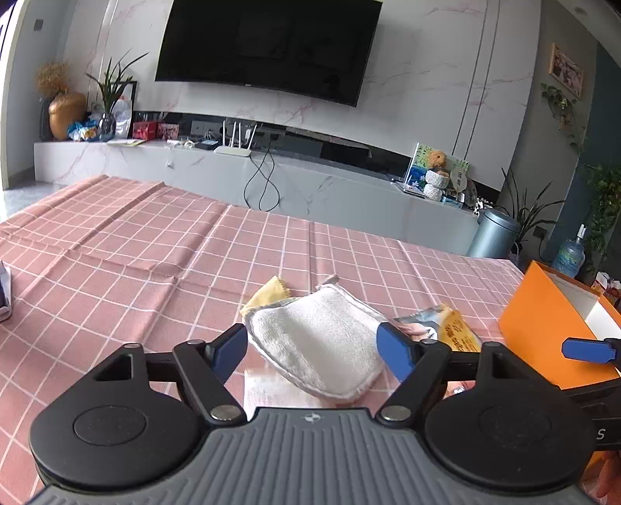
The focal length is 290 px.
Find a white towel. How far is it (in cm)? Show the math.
Location: (318, 339)
Opposite edges: (271, 304), (377, 376)
Size in the image = √((377 − 271)² + (376 − 304)²) = 128 px
True size ≈ 12.9 cm
Depth = focal length × true size ÷ size in the image = 290 × 12.9 ÷ 128 = 29.2 cm
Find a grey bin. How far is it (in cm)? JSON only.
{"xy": [496, 234], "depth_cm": 139.0}
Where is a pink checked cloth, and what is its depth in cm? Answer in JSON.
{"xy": [113, 262], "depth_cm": 31.4}
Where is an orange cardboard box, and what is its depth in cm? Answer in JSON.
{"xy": [550, 307], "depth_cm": 26.9}
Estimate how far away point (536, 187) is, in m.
1.684
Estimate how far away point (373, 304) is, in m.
0.373
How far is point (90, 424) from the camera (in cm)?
4.4
